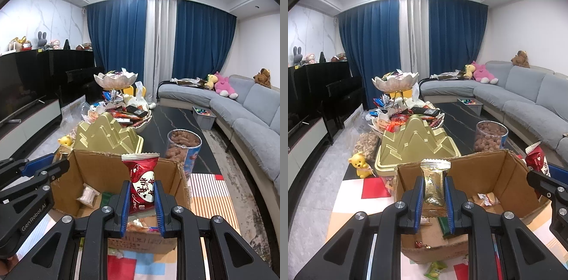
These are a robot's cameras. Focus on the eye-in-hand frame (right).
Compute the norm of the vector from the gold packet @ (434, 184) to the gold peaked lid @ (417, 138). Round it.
18 centimeters
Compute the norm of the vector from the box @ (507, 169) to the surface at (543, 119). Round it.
85 centimeters
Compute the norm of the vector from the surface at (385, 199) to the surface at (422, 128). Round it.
22 centimeters
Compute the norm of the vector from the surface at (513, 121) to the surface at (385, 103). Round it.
111 centimeters
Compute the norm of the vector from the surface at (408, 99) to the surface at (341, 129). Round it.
156 centimeters
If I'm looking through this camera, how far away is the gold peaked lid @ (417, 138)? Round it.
28 centimeters
